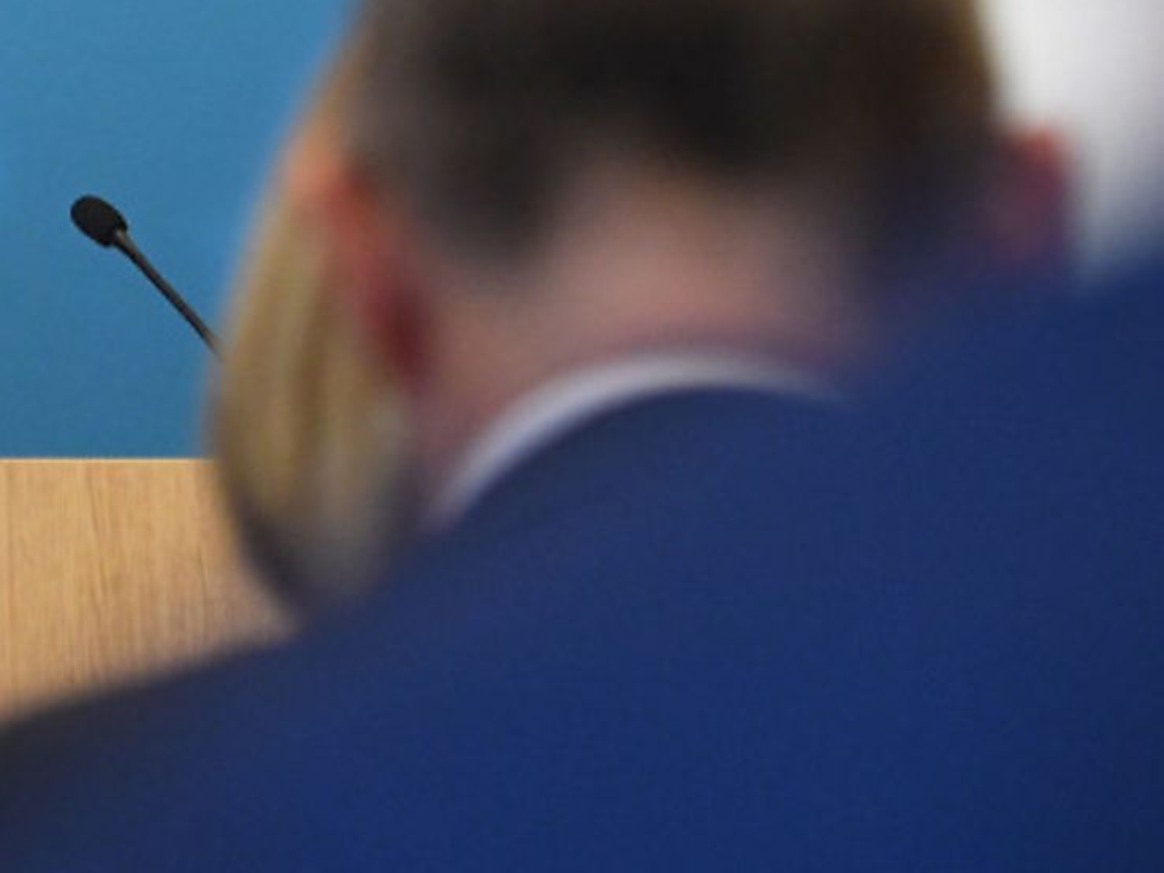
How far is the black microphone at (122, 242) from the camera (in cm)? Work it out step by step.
Edges: (75, 198), (220, 344)
Real size across the line of sight ≈ 23.6 cm
Apparent size = √((220 - 75)² + (344 - 198)²) = 206 px
Focal length ≈ 7840 px
Depth = focal length × real size / apparent size = 7840 × 23.6 / 206 = 898.2 cm
